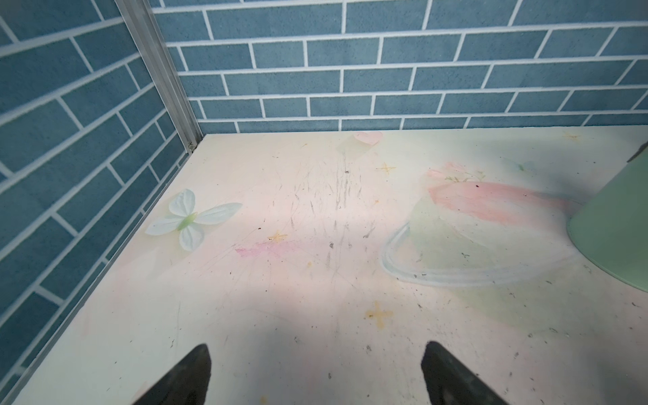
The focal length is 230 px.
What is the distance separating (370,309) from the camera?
207 mm

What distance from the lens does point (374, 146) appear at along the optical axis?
37.7cm

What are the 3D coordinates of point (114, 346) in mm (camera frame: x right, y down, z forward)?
(-174, 104, 195)

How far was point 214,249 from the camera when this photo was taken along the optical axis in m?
0.258

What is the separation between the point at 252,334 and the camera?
19.7cm

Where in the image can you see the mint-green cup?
(617, 227)

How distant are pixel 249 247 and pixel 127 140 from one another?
28.6 cm

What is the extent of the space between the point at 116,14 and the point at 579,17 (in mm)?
665

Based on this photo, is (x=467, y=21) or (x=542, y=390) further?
(x=467, y=21)

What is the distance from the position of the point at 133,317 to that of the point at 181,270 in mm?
53

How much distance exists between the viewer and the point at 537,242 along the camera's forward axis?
248mm

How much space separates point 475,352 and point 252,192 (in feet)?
0.954

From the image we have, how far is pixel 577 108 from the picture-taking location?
42.1cm

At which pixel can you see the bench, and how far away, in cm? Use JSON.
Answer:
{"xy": [315, 279], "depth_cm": 22.8}

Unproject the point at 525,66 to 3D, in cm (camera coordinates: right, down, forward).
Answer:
(34.3, -23.1, 37.2)

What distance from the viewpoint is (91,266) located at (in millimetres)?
309

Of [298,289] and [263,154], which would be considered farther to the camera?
[263,154]

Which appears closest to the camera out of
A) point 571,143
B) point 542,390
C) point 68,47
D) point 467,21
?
point 542,390

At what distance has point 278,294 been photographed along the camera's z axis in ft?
0.719
